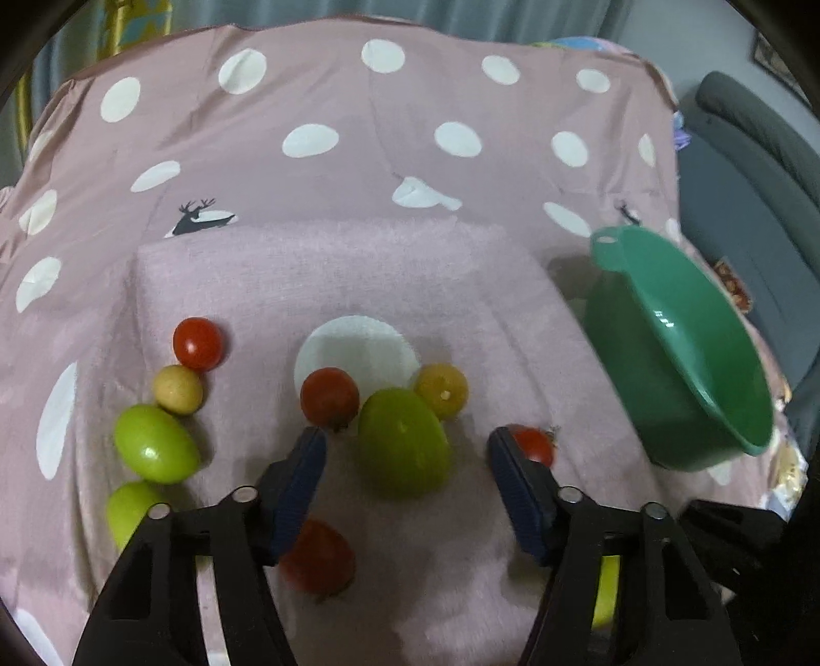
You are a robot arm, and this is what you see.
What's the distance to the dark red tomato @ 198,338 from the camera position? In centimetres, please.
13.4 cm

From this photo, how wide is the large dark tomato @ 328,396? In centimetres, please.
2.7 cm

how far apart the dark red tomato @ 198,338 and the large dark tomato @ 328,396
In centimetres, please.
7.6 cm

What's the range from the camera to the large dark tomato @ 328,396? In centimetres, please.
13.3 cm

